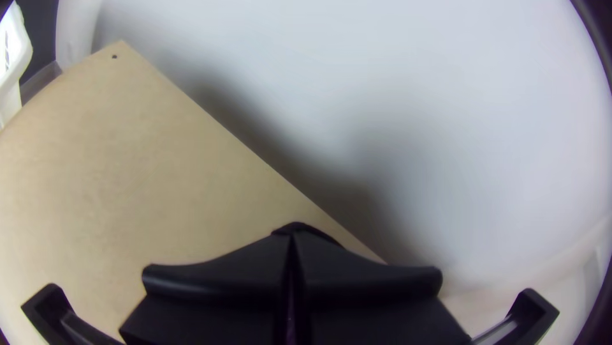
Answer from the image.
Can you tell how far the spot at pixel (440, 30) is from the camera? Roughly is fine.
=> 213mm.
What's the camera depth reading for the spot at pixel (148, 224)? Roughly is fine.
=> 138mm.
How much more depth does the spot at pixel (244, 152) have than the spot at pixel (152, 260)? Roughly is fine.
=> 98mm.
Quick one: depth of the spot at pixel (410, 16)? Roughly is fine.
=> 219mm.
